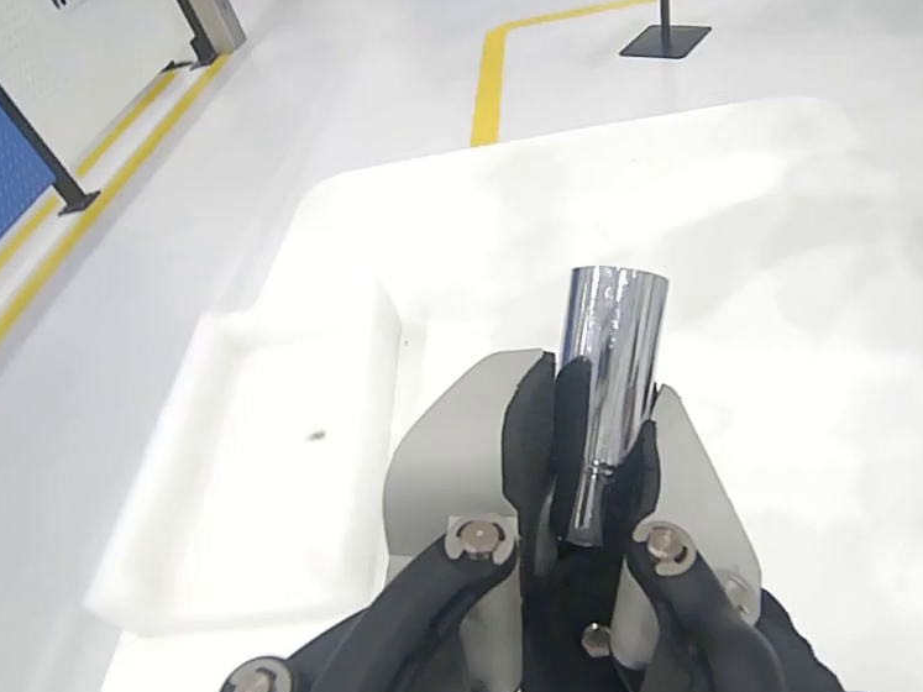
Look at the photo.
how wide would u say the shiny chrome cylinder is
around 1.8 centimetres
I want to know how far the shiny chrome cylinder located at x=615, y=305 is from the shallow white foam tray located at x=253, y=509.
around 36.3 centimetres
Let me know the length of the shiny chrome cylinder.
around 5.2 centimetres
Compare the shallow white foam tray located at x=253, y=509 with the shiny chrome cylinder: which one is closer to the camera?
the shiny chrome cylinder
